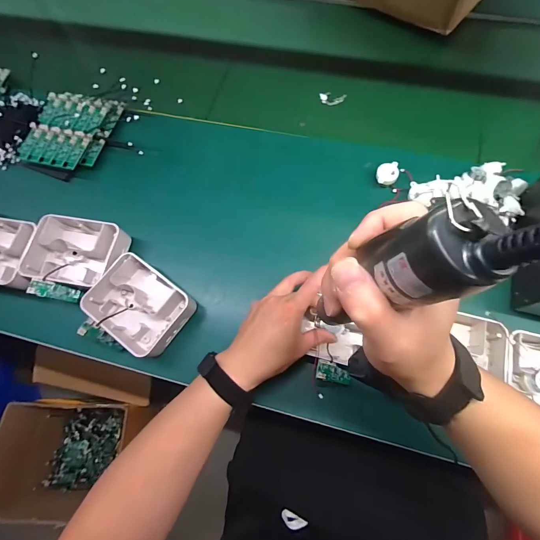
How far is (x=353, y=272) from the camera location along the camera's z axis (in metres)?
0.16

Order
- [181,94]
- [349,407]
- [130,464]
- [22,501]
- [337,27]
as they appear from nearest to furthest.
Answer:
[130,464], [349,407], [181,94], [337,27], [22,501]

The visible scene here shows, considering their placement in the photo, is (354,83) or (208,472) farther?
(208,472)

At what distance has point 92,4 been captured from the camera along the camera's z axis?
1.00 m

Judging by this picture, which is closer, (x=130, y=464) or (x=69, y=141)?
(x=130, y=464)

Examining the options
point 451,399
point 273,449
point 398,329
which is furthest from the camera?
point 273,449

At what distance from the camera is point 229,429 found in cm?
81.2

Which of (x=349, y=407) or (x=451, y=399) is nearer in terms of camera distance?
(x=451, y=399)

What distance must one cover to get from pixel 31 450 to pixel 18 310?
25.26 inches

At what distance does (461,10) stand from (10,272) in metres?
0.92

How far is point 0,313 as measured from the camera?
0.53 metres

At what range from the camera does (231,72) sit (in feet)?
1.93

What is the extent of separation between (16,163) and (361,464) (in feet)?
2.53

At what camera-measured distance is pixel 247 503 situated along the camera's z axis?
0.47 meters

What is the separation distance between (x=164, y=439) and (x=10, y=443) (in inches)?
33.58

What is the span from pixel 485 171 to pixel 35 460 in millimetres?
1310

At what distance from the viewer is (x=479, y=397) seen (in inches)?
7.79

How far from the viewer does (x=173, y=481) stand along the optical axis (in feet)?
1.08

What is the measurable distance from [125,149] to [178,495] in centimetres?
52.8

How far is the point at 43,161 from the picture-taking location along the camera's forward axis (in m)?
0.55

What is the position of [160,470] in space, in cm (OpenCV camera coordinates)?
(-10.5, 19.6, 31.7)

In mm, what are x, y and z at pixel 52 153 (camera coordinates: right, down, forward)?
(-371, -202, 546)

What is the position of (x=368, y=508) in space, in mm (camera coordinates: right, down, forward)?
(137, 326, 424)
